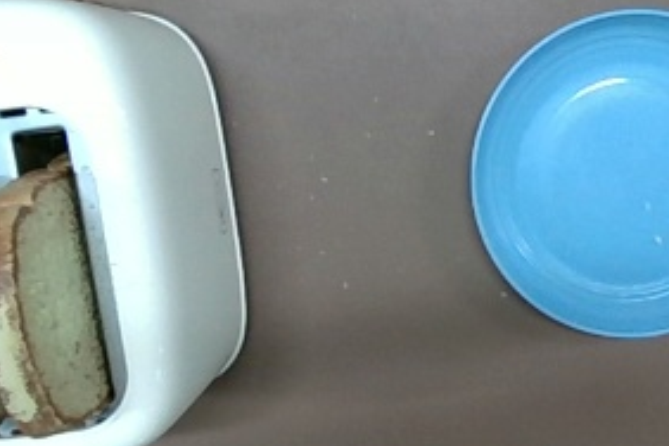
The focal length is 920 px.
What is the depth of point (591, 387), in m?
0.595
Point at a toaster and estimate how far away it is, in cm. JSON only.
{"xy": [13, 84], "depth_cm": 40.5}
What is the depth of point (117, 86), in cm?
41.4
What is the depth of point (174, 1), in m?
0.558
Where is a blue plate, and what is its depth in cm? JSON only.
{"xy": [636, 143], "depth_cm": 56.6}
